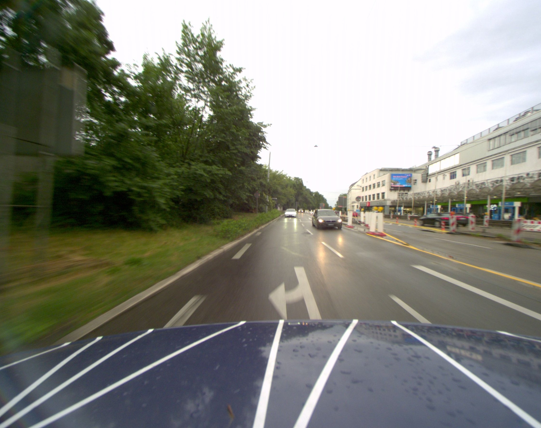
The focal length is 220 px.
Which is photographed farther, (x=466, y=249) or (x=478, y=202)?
(x=478, y=202)

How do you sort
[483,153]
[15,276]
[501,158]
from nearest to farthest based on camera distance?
[15,276] < [501,158] < [483,153]

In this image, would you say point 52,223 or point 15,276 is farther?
point 52,223

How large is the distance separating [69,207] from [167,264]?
6043 mm

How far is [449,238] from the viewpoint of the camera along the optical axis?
1121cm

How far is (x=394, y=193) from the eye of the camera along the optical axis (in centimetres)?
6507

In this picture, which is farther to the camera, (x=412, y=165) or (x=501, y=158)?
(x=412, y=165)

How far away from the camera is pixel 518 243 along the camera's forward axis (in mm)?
8589

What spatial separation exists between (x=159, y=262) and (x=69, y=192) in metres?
6.05

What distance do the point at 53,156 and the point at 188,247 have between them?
455cm

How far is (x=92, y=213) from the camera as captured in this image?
7813 millimetres

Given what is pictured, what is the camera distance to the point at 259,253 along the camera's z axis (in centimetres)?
816

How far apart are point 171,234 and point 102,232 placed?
92.5 inches

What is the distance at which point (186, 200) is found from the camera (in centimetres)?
1157

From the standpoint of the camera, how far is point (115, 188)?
23.6 ft

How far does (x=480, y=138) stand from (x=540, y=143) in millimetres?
13108

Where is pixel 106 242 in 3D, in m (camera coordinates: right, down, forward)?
(-5.20, 0.92, 7.30)

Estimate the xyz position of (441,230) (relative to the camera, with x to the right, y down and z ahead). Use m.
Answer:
(12.67, 1.19, 15.43)

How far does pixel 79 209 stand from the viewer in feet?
26.5

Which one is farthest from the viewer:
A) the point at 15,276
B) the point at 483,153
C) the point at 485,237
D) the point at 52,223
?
the point at 483,153

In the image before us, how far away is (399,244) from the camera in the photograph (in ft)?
30.1

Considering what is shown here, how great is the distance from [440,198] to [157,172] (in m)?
55.4

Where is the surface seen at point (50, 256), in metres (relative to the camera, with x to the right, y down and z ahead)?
(-5.12, 0.98, 5.41)
